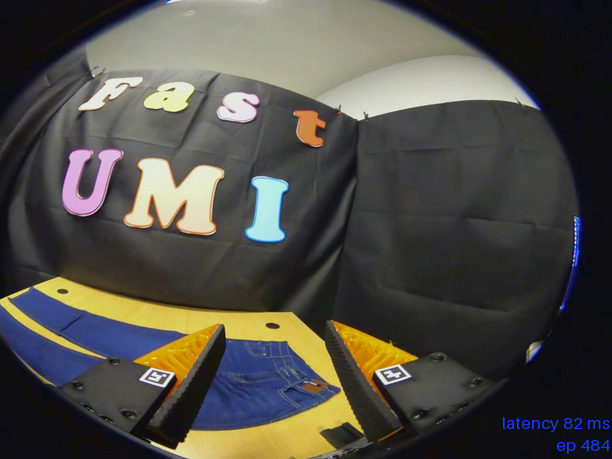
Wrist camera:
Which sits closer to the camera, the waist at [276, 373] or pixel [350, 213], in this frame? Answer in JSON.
{"answer": "waist at [276, 373]"}
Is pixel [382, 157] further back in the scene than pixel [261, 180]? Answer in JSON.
{"answer": true}
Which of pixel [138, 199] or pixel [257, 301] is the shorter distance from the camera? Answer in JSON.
{"answer": "pixel [138, 199]"}
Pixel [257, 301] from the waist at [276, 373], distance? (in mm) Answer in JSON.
{"answer_mm": 441}
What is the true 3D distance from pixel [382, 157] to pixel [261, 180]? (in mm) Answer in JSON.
{"answer_mm": 693}
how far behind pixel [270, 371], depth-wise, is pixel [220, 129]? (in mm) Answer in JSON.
{"answer_mm": 317}
